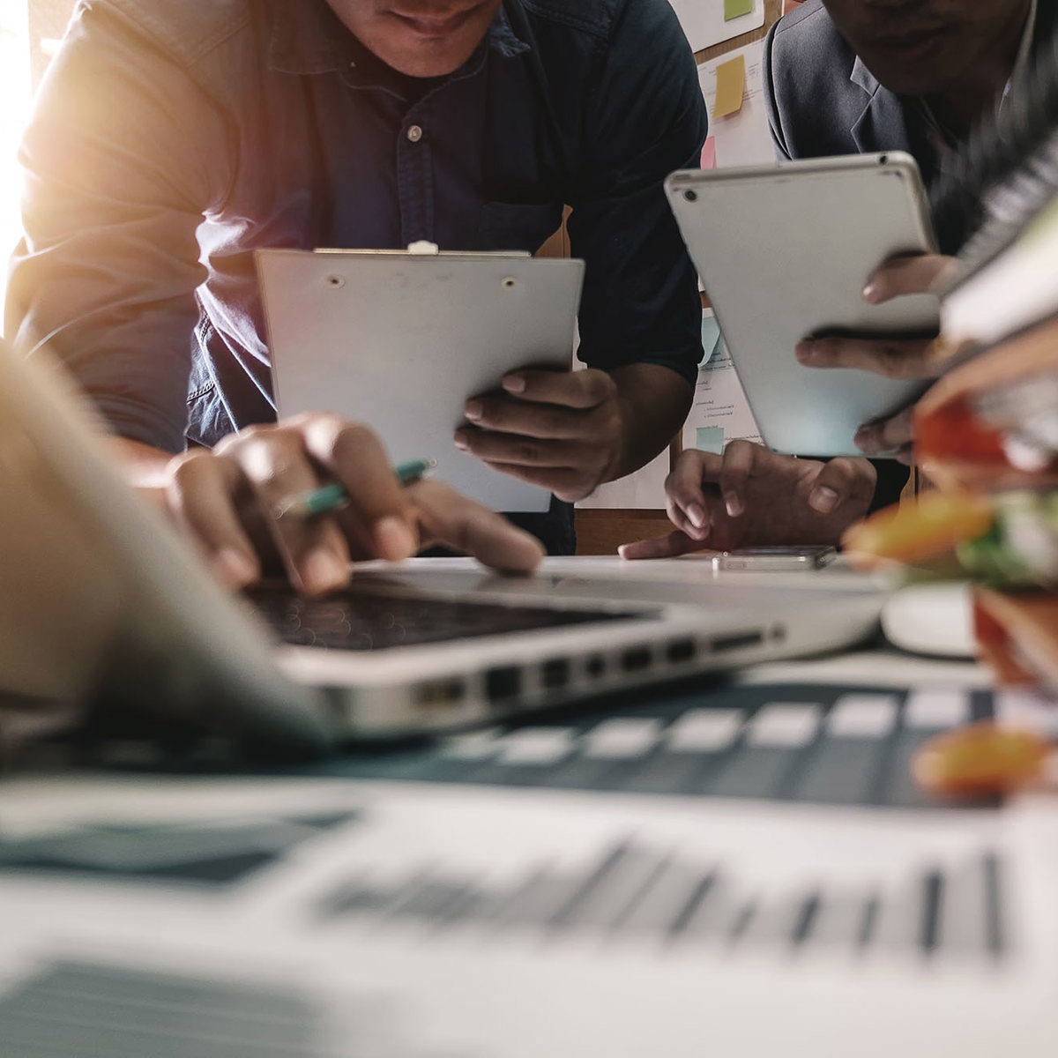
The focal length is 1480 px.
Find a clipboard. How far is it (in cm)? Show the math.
Pixel: (414, 342)
Edge pixels: (265, 319), (570, 367)
Size in pixels = √((570 - 265)² + (367 - 319)²) = 309 px
True size ≈ 23.7 cm
Distance = focal length × true size / size in pixels = 1480 × 23.7 / 309 = 113.5 cm
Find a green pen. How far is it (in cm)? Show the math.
Pixel: (340, 496)
Edge pixels: (275, 515), (435, 462)
Size in pixels = √((435 - 275)² + (515 - 462)²) = 169 px
True size ≈ 7.9 cm
Distance = focal length × true size / size in pixels = 1480 × 7.9 / 169 = 69.2 cm
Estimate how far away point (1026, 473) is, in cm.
48.4
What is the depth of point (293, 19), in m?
1.36
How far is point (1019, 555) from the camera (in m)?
0.50
